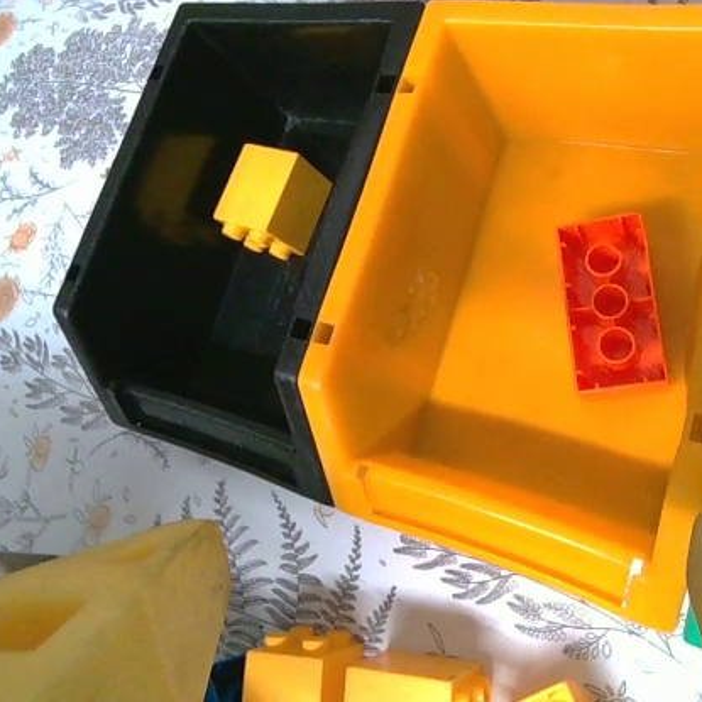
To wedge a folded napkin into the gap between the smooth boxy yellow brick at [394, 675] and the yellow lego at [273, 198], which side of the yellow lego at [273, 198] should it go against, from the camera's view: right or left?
right

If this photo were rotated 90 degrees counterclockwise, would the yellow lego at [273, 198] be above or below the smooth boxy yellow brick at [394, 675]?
below

